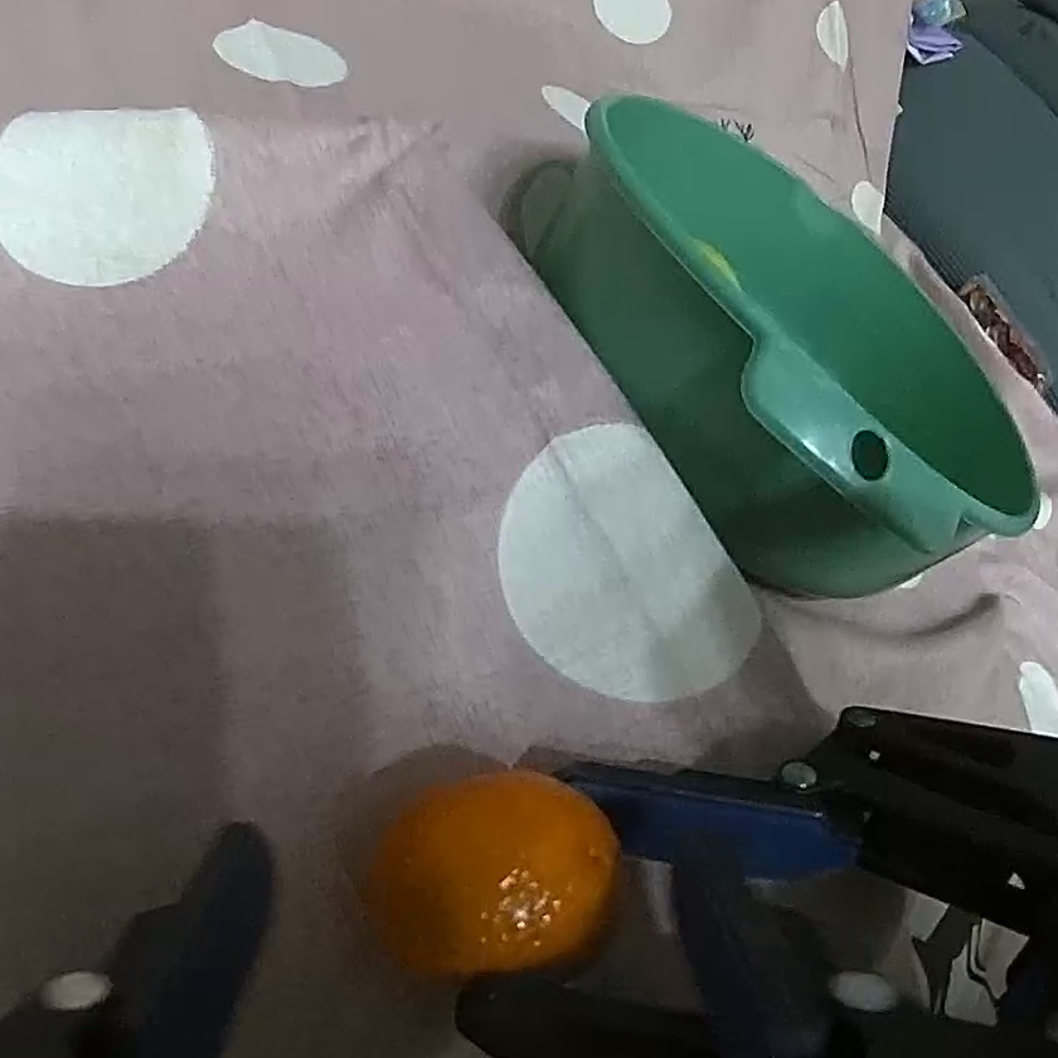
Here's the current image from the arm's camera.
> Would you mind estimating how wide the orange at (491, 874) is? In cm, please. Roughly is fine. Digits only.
4
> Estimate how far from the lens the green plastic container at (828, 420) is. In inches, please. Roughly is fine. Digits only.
6
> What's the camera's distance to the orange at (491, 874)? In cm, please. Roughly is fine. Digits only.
11
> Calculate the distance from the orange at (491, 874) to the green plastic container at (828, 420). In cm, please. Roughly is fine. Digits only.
12
